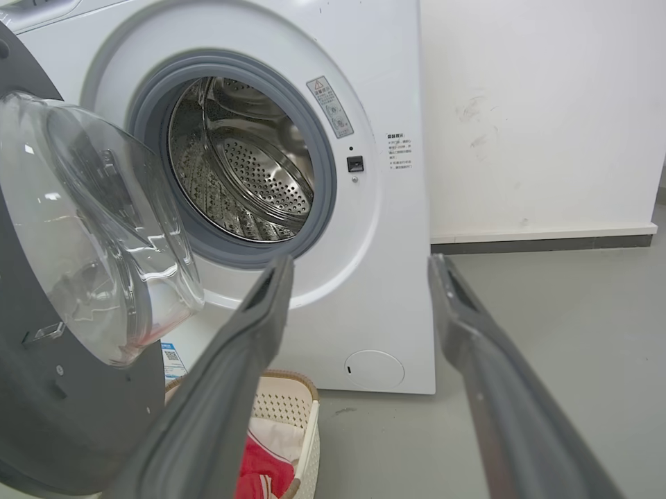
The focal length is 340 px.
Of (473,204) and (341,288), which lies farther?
(473,204)

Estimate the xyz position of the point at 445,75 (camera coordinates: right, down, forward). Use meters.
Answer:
(0.297, -0.462, 0.874)

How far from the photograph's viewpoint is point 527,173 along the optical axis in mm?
938

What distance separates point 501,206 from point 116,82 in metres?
0.97

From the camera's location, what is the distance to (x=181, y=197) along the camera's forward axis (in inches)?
25.21

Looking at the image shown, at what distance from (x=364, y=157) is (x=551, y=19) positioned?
705 mm

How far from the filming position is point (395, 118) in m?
0.42

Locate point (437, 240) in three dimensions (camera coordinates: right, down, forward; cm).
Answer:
(34.0, -3.0, 109.5)

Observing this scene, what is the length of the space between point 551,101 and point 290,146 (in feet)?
2.26

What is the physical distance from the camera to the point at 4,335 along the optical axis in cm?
19.9

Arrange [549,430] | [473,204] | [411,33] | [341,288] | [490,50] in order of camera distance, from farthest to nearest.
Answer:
[473,204] > [490,50] > [341,288] > [411,33] > [549,430]

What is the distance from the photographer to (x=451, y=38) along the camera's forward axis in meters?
0.83

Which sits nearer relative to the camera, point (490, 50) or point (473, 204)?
point (490, 50)

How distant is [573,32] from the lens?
0.76m

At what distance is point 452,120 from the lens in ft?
3.03

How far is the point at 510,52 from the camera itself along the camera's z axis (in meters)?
0.81

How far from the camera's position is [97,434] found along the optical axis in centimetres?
24.7

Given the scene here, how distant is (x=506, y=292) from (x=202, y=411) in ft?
3.22

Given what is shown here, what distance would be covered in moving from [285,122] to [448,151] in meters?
0.47

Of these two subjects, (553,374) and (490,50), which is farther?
(490,50)

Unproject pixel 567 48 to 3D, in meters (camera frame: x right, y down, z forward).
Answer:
(0.573, -0.494, 0.779)

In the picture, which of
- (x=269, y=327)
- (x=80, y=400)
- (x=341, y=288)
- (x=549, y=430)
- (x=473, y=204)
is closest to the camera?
(x=549, y=430)

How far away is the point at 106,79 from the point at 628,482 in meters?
0.98
